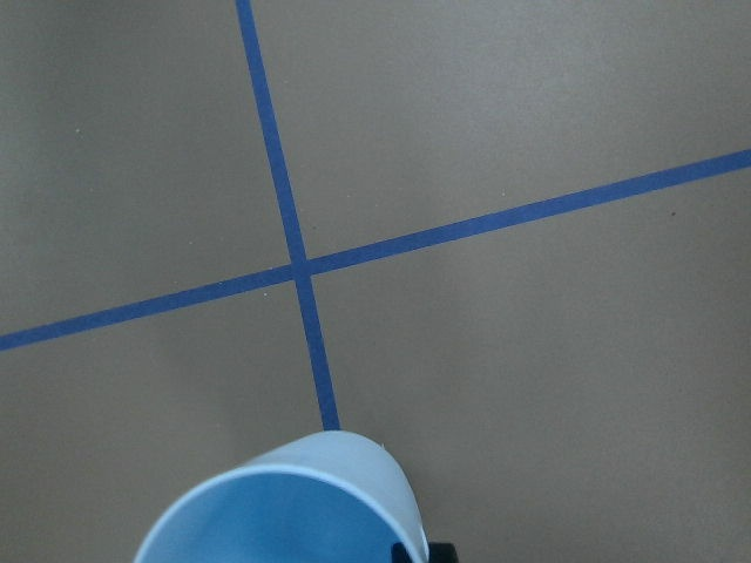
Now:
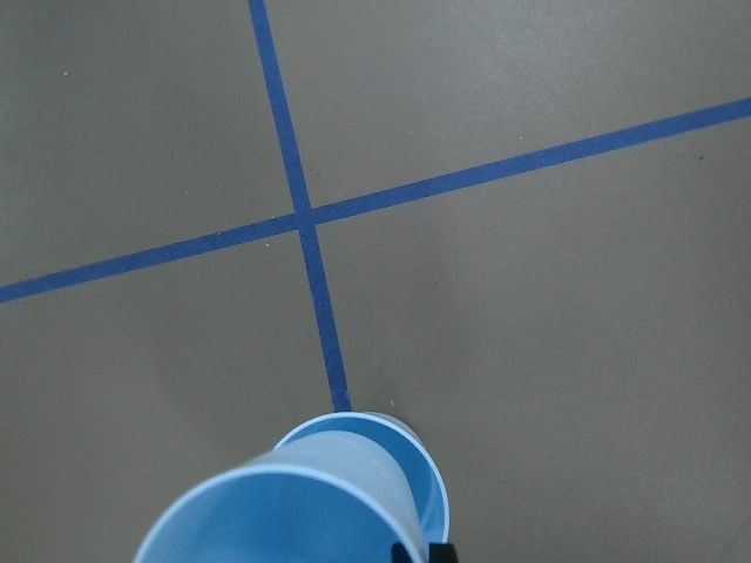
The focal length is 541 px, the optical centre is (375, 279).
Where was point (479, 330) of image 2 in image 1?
[465, 376]
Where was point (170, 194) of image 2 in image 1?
[175, 245]
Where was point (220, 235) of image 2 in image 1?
[221, 284]
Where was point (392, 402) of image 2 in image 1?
[383, 445]
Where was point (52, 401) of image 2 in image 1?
[62, 442]
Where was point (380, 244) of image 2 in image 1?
[372, 294]
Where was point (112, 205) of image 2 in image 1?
[120, 256]
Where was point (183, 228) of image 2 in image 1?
[187, 277]
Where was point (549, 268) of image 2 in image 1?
[531, 317]
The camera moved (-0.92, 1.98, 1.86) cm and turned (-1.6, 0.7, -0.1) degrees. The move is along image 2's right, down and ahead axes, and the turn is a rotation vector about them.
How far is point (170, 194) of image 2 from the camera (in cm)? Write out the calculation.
Same point in image 1: (175, 245)
Lens distortion: small
Without the rotation = (175, 245) rotated by (1.6, -0.7, 0.1) degrees = (167, 229)
Parallax in y = 229 - 194 = 35 px
Pixels from centre = 229 - 279 = -50 px
Depth = (focal length * move down - pixels from centre * move ahead) / parallax = (541 * 1.98 - (-50) * 1.86) / 35 = (1071.18 - (-93)) / 35 = 1164.18 / 35 = 33.3 cm
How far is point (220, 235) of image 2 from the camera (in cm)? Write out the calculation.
Same point in image 1: (221, 284)
Lens distortion: small
Without the rotation = (221, 284) rotated by (1.6, -0.7, 0.1) degrees = (214, 269)
Parallax in y = 269 - 235 = 34 px
Pixels from centre = 269 - 279 = -10 px
Depth = (focal length * move down - pixels from centre * move ahead) / parallax = (541 * 1.98 - (-10) * 1.86) / 34 = (1071.18 - (-18.6)) / 34 = 1089.78 / 34 = 32.1 cm
